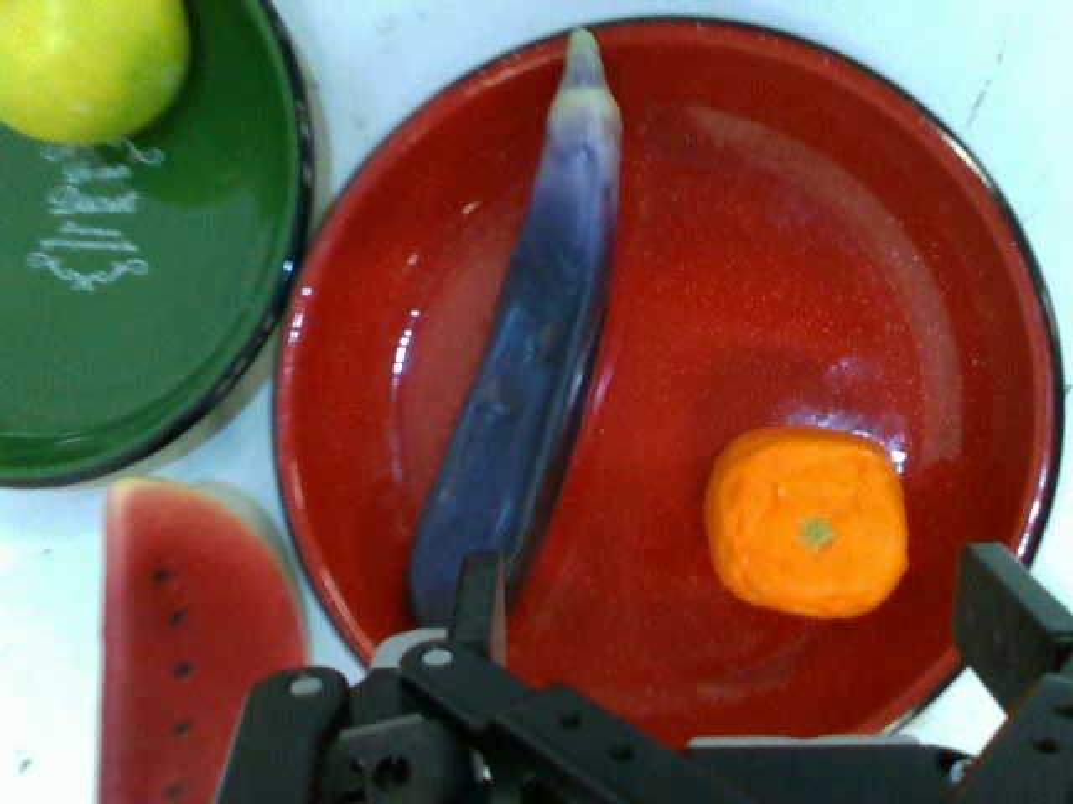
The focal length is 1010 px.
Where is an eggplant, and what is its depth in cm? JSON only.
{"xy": [520, 352], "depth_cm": 31.9}
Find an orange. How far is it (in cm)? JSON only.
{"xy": [810, 520], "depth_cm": 28.1}
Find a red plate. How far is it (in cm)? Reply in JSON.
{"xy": [988, 300], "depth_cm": 30.6}
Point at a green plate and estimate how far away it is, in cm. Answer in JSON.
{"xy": [153, 334], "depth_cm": 39.0}
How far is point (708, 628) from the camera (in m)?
0.335
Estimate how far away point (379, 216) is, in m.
0.349
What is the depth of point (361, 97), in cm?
38.2
